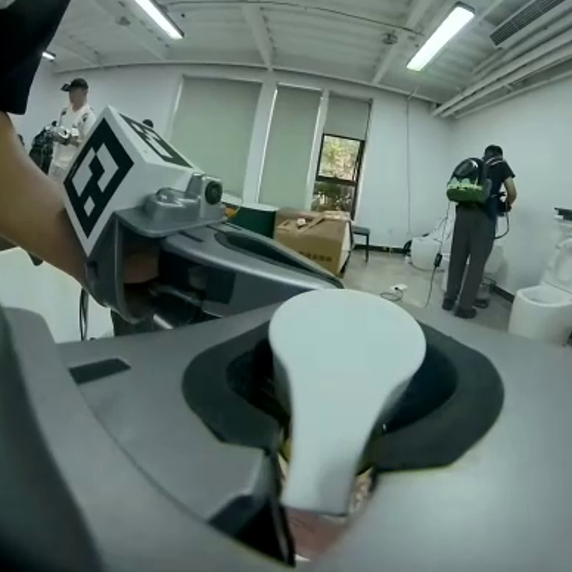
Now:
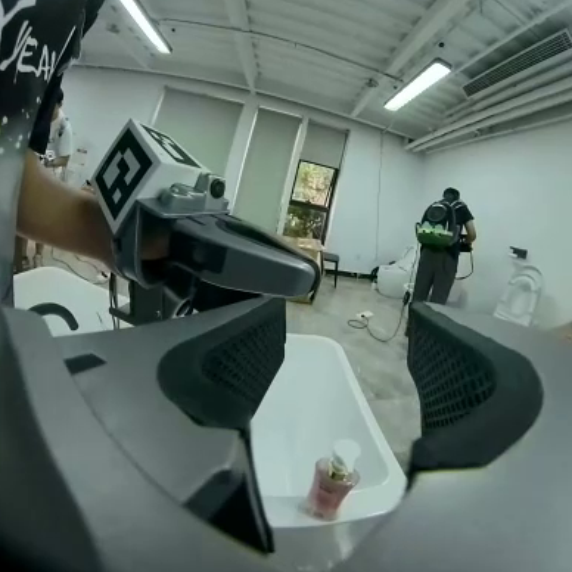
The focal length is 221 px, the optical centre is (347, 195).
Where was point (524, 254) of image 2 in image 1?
[570, 215]
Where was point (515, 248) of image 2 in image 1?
[560, 209]
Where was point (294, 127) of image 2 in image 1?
[315, 101]
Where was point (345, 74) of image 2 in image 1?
[362, 36]
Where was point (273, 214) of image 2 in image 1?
[299, 195]
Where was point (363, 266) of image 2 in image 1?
[395, 239]
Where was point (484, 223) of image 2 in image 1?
[524, 185]
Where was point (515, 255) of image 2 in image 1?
[560, 217]
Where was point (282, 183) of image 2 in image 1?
[306, 161]
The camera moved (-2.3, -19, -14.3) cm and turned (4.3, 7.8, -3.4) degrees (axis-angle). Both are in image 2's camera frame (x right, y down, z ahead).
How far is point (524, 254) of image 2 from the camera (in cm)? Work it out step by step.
Same point in image 1: (570, 215)
Lens distortion: too large to triangulate
Depth: about 194.1 cm
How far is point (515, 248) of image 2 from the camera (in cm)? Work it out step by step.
Same point in image 1: (560, 209)
Lens distortion: too large to triangulate
Depth: about 204.4 cm
